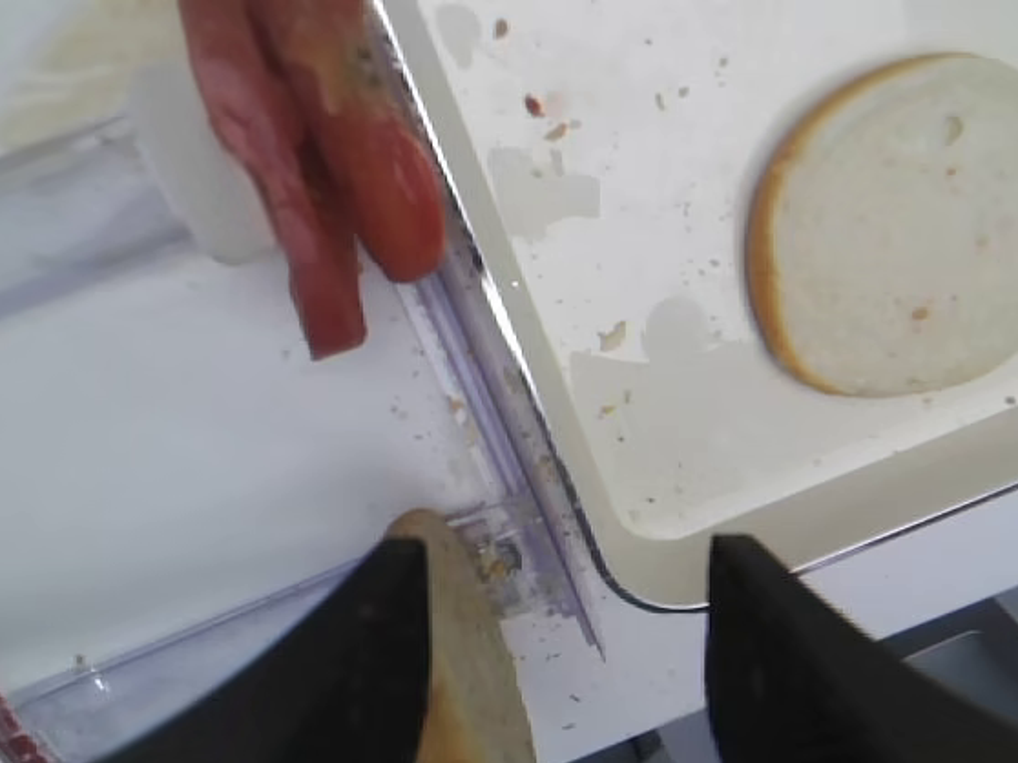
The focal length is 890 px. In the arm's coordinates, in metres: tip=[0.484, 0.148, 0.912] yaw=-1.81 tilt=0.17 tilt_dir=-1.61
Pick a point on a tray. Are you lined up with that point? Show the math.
Tray: at (608, 132)
Where the gripper would land: (480, 335)
Gap right in the picture ≈ 0.035 m
Gap up in the picture ≈ 0.053 m
Picture right, in the arm's axes = (cos(yaw), sin(yaw)) = (cos(-1.81), sin(-1.81)) = (-0.237, -0.972)
Picture up, in the arm's axes = (-sin(yaw), cos(yaw)) = (0.972, -0.237)
Move = gap right × picture right + gap up × picture up = 0.035 × (-0.237, -0.972) + 0.053 × (0.972, -0.237) = (0.043, -0.047) m
New position = tip + move = (0.484, 0.148) + (0.043, -0.047) = (0.527, 0.101) m
Distance to move = √(0.043² + (-0.047)²) = 0.064 m
Lined up (within 0.02 m)? 0.064 ≥ 0.02, so no
